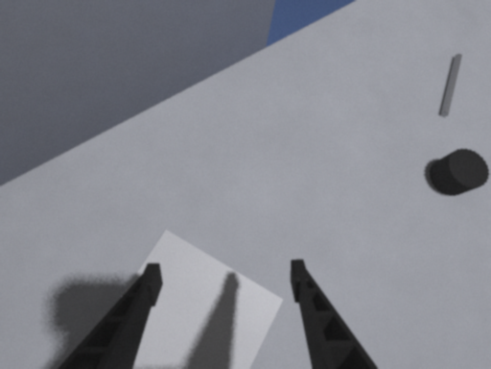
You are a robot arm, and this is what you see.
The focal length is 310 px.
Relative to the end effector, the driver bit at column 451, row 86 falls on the right.
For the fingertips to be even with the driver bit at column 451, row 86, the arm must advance 18.6 centimetres.
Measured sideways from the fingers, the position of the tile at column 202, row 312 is 2.0 centimetres to the left.
